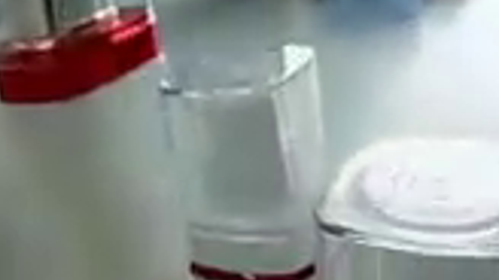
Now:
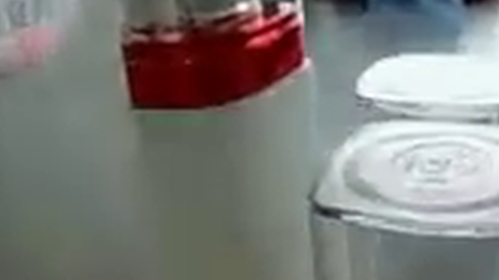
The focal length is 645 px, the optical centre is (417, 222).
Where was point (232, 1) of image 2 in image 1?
[92, 10]
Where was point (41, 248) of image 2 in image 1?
out of view
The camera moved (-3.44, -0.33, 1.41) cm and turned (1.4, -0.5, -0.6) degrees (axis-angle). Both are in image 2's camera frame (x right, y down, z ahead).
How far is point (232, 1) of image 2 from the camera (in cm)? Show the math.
Same point in image 1: (92, 10)
Lens distortion: too large to triangulate
Depth by eye ≈ 10.7 cm
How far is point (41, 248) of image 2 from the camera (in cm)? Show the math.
Same point in image 1: out of view, so can't triangulate
Depth by eye ≈ 6.8 cm
